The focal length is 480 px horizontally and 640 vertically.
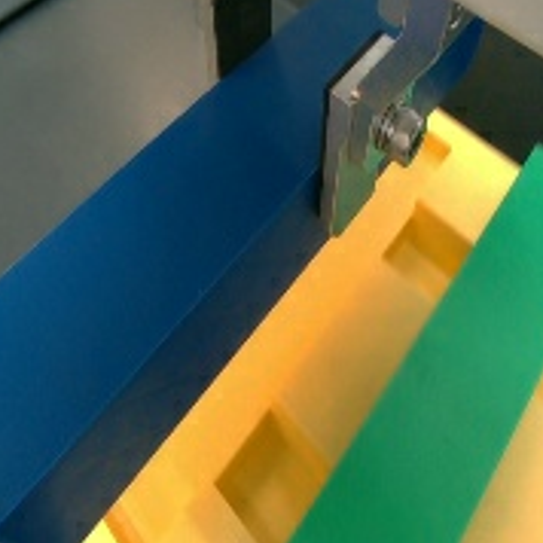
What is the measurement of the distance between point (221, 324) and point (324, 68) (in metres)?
0.066

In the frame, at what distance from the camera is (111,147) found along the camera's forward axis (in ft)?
1.036

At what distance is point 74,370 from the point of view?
98 mm

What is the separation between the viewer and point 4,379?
3.79 inches

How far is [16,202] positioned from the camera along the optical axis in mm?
295

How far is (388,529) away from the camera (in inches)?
5.55

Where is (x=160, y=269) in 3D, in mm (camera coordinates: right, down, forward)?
(-26, 0, 109)

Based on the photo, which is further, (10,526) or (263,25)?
(263,25)

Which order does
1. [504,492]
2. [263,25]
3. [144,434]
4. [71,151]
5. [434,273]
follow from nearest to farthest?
[144,434]
[263,25]
[504,492]
[434,273]
[71,151]

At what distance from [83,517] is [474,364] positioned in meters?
0.125

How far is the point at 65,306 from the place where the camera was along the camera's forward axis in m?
0.104

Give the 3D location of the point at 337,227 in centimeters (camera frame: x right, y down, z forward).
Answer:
(1.8, -0.9, 13.1)

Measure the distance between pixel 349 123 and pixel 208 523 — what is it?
0.115 metres

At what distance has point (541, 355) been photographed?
0.534 ft

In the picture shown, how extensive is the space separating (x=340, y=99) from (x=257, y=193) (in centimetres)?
2.7

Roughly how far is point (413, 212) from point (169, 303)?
0.529 ft

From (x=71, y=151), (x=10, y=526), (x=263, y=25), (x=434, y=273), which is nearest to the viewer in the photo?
(x=10, y=526)

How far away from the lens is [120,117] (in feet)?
1.076

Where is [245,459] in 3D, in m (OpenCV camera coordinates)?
(-0.011, 0.057, 0.196)

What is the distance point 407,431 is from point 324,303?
6.9 centimetres

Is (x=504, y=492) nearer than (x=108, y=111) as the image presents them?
Yes

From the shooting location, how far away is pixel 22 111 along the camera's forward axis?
331 mm
